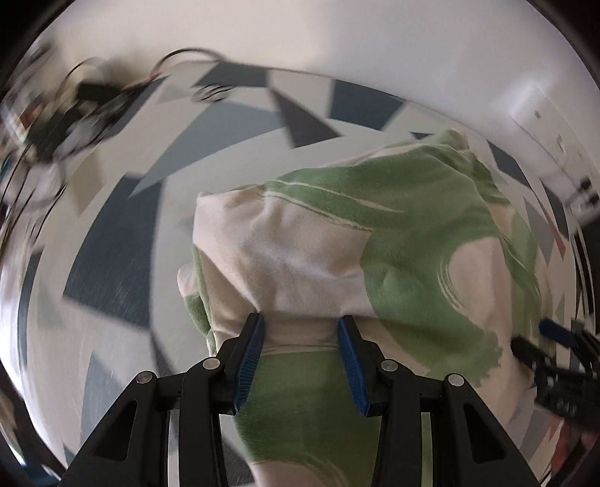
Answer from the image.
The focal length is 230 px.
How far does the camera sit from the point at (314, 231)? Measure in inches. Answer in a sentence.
In camera coordinates, the point at (314, 231) has a depth of 4.7 in.
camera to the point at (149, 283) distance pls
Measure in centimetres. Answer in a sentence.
Along the camera's viewing axis, the point at (149, 283) is 13.2 cm out.
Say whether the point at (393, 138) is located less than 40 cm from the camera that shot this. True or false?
true
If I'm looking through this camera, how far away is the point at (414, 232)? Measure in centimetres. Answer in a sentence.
Relative to the camera, the point at (414, 232) sits at a depth of 12.7 cm.
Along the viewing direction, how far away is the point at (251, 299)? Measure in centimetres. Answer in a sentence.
The depth of the point at (251, 299) is 11.3 cm.
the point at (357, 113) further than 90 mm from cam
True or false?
true
